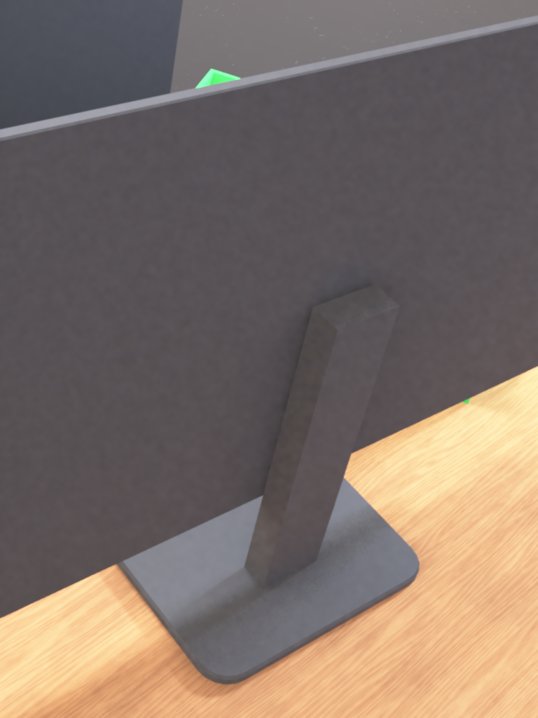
estimated depth of the monitor located at 256,327: 718 mm
the spot at 408,610 camera distance: 927 mm
range to the spot at 258,334: 724 mm
camera-to-spot at 431,528 distance: 997 mm
distant one of the spot at 250,112, the spot at 194,61: the spot at 194,61
measured depth of the spot at 516,251: 871 mm
